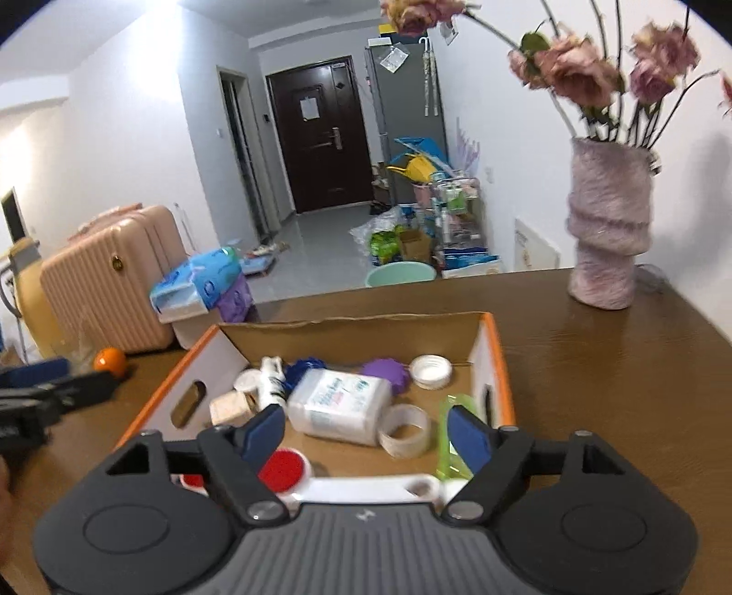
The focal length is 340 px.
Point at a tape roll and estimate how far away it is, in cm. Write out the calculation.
Location: (400, 416)
Edge pixels: (405, 404), (405, 458)
Size in pixels = 458 - 404 = 54 px
Physical size ≈ 4.8 cm
Distance from the camera = focal length · physical size / size in pixels = 340 · 4.8 / 54 = 30.2 cm
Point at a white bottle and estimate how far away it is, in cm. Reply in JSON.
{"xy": [273, 376], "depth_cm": 36.6}
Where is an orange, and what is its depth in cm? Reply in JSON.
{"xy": [110, 360], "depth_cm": 43.8}
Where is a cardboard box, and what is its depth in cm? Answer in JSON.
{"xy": [466, 339], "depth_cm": 35.0}
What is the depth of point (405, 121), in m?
2.42
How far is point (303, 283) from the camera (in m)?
2.58
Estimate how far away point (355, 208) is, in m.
4.35
